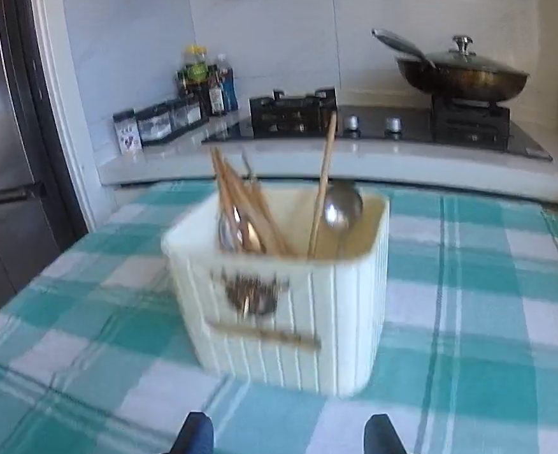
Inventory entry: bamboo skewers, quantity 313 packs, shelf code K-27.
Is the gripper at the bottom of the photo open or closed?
The gripper is open, with its two fingertips apart.
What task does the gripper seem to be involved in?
It seems to be handling or sorting utensils at a container on the table.
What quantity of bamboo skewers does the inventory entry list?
313 packs
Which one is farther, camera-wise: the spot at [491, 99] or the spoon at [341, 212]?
the spot at [491, 99]
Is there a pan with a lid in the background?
Yes, there is.
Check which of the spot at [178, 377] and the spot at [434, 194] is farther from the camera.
the spot at [434, 194]
